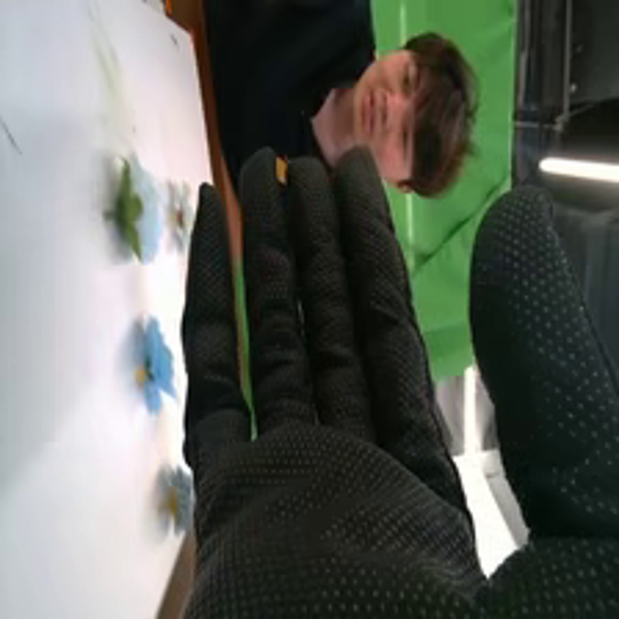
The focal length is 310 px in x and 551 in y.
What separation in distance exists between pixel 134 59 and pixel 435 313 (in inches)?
53.52

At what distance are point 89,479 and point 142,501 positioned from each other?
5.3 cm

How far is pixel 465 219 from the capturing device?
1.37 metres

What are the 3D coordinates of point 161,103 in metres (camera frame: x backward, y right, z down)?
(-0.324, -0.158, -0.120)

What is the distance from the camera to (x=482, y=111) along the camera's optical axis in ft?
4.33

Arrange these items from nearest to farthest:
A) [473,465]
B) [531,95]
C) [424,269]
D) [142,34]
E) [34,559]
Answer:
[34,559]
[142,34]
[424,269]
[531,95]
[473,465]

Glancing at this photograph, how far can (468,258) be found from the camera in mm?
1387

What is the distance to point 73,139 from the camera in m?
0.21

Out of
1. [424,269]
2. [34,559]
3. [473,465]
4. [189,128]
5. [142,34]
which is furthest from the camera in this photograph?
[473,465]

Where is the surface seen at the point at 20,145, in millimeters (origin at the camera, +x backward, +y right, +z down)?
(-176, -165, -52)

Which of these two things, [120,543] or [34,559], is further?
[120,543]

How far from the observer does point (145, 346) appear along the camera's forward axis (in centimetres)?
26.9

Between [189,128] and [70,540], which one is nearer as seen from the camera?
[70,540]

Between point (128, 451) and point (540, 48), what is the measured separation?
9.030ft

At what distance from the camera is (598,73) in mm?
1850

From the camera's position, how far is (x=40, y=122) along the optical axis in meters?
0.19

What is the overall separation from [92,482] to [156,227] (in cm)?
11.3

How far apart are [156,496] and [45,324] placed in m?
0.12

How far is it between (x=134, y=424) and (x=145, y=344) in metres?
0.04

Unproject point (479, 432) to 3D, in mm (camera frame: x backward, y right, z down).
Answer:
(-2951, 1587, 669)

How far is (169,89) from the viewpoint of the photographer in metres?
0.34

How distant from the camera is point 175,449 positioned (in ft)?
0.99

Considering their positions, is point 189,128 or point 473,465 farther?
point 473,465
